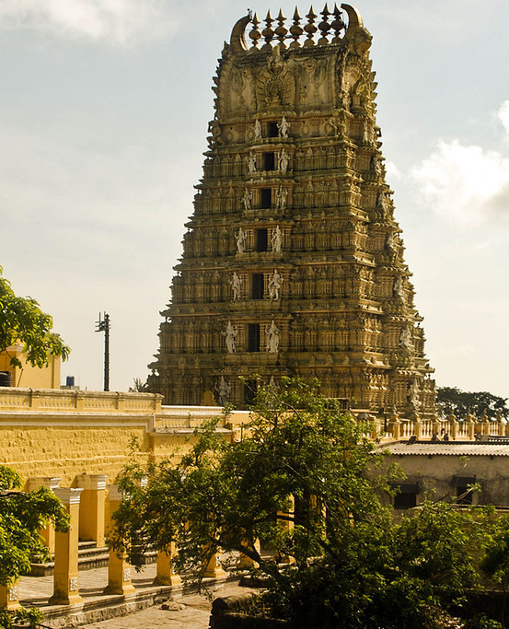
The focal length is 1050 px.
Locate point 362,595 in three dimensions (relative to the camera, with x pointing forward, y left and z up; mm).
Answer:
(18519, -1908, -4972)

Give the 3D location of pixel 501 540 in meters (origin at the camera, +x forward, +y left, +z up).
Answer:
(21.93, -5.18, -4.73)

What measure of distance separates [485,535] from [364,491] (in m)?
2.59

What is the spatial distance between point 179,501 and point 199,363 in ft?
96.4

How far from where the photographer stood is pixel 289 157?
167 ft

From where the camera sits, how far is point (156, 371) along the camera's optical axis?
52.2 meters

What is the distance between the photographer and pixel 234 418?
34.7 meters

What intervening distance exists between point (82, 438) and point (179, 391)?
23798 mm

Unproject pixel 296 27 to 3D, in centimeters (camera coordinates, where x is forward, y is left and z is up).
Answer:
(5341, -216, 1466)

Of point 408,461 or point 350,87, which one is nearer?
point 408,461

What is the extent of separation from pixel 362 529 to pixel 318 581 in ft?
5.26

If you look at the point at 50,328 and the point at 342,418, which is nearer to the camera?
the point at 50,328

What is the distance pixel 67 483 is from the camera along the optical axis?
26328mm

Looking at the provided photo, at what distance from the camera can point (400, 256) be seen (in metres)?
53.9

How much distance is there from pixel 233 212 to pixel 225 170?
2.24m

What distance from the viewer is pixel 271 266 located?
4937 cm

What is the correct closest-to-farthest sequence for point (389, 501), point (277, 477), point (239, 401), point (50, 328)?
point (50, 328) → point (277, 477) → point (389, 501) → point (239, 401)

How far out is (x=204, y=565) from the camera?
20890mm

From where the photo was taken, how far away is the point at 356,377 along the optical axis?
156 ft

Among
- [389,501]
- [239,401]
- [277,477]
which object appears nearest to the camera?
[277,477]

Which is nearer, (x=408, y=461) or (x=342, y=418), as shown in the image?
(x=342, y=418)

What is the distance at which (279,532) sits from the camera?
67.0 ft

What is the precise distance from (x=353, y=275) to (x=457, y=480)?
53.2ft
